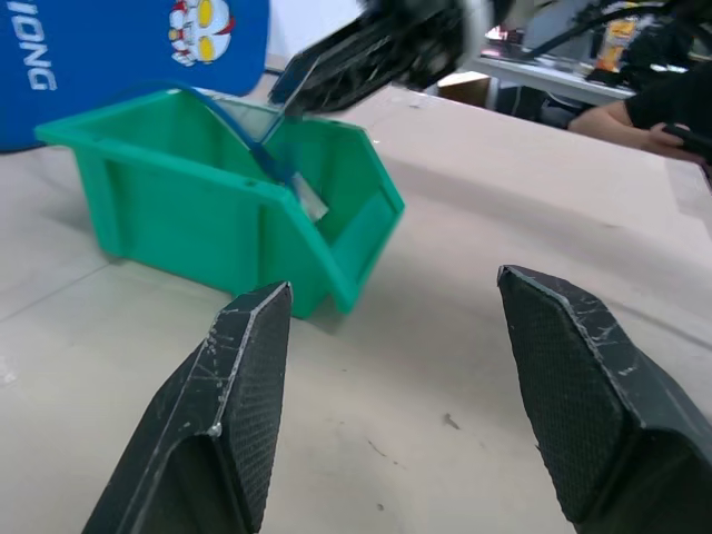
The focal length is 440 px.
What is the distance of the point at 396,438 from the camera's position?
18.4 cm

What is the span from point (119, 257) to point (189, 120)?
0.10m

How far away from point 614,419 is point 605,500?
1.4 centimetres

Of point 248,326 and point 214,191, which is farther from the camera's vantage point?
point 214,191

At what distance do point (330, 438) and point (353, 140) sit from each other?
0.17 m

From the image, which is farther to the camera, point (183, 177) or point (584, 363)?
point (183, 177)

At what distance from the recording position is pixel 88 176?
222 millimetres

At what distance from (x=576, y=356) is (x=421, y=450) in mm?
129

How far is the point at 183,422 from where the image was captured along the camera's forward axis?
59 millimetres

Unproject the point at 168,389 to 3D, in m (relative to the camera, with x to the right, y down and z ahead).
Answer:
(-0.027, 0.018, 0.064)

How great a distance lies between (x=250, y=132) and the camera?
0.912 ft

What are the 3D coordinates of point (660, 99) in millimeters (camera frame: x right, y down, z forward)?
(634, -355, 904)

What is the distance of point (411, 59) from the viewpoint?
21.7cm

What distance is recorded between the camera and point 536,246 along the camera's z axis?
0.33 metres

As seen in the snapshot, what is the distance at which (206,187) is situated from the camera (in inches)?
7.73

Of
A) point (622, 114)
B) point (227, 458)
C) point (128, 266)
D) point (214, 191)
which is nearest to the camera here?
point (227, 458)

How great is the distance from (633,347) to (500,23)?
8.46 inches

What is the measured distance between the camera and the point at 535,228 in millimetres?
358

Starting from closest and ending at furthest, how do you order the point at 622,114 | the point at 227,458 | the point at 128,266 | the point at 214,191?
the point at 227,458 → the point at 214,191 → the point at 128,266 → the point at 622,114

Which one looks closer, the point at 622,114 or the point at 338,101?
the point at 338,101

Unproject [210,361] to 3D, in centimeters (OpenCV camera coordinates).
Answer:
(-2.2, 1.4, 6.7)

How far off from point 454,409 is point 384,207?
128mm

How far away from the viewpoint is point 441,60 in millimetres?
220
